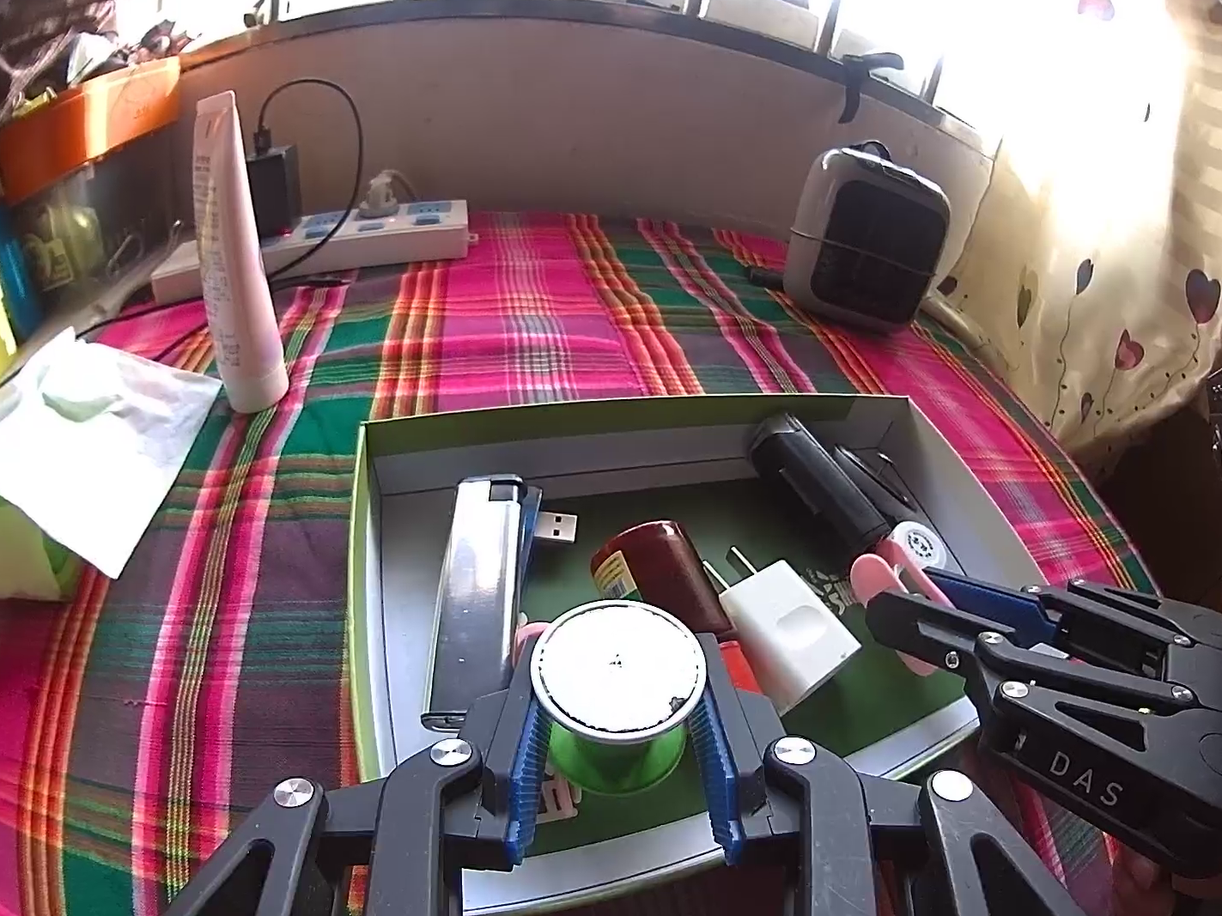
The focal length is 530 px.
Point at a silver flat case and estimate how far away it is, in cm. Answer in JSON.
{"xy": [475, 591], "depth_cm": 13.3}
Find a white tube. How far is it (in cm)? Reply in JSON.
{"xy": [231, 257], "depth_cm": 14.8}
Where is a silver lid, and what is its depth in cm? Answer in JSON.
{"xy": [612, 687], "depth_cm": 9.8}
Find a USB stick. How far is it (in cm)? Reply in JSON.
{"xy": [556, 526], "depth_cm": 17.6}
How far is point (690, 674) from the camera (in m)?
0.10
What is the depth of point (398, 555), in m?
0.17
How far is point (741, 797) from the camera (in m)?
0.07
